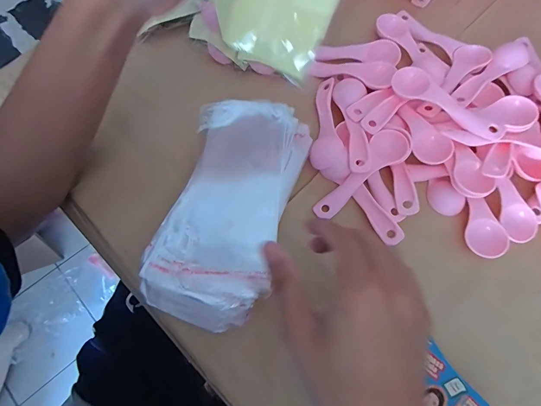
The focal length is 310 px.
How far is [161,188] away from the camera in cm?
31.0

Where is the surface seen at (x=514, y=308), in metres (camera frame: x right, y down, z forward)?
(0.222, 0.096, 0.283)

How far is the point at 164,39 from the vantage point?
36.3cm

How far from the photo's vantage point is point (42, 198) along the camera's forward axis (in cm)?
28.0

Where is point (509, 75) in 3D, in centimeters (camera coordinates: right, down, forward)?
(25.1, -13.4, 32.7)

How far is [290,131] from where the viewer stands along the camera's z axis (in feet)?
0.979

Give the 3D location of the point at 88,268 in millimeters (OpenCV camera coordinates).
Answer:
(-588, 210, 1004)

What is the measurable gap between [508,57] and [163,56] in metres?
0.376

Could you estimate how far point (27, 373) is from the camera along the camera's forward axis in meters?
0.918

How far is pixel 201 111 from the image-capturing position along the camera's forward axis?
1.028 feet

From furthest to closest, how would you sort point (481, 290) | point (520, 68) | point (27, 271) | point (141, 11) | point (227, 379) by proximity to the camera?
1. point (27, 271)
2. point (520, 68)
3. point (481, 290)
4. point (227, 379)
5. point (141, 11)

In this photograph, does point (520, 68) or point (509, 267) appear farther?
point (520, 68)

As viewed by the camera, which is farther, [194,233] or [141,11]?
[194,233]

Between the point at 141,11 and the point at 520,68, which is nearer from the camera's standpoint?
the point at 141,11

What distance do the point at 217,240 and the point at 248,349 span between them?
3.72 inches

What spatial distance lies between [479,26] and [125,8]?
400mm

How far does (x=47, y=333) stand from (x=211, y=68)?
1.008 metres

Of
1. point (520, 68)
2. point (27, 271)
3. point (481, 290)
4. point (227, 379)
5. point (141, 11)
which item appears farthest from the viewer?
point (27, 271)

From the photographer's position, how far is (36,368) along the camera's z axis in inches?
36.60

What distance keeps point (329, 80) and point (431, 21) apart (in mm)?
154

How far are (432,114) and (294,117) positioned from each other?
14.2 cm

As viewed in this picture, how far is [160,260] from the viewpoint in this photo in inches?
9.89

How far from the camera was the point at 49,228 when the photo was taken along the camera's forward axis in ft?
3.567
